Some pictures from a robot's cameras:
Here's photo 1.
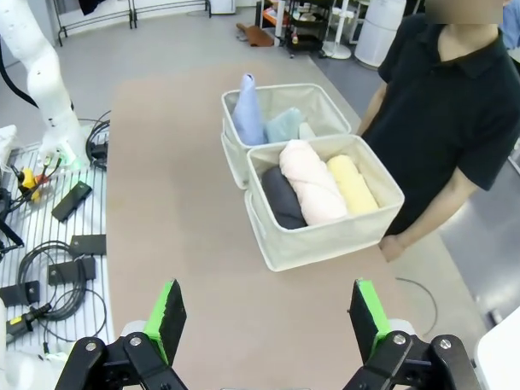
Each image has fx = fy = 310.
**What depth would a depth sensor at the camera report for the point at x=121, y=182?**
74.0 cm.

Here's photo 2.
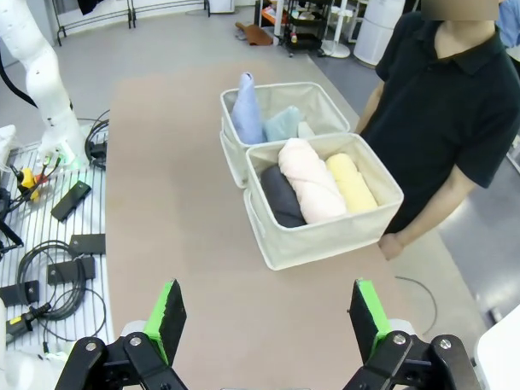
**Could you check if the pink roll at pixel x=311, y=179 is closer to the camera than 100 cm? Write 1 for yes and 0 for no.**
1

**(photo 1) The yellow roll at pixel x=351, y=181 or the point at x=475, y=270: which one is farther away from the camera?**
The point at x=475, y=270.

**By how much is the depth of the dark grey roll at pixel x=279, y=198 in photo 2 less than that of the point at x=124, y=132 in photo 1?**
20.9 cm.

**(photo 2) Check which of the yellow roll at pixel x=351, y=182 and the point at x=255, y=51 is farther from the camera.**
The point at x=255, y=51.

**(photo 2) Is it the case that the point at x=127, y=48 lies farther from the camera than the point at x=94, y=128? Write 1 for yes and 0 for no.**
1

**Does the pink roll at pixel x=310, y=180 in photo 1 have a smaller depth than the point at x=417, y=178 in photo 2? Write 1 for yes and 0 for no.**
1

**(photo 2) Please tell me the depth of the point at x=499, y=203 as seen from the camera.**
201.0 cm.

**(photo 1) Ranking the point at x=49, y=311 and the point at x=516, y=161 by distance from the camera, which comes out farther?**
The point at x=516, y=161.

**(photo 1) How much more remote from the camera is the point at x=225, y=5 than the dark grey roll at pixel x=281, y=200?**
290.9 cm.

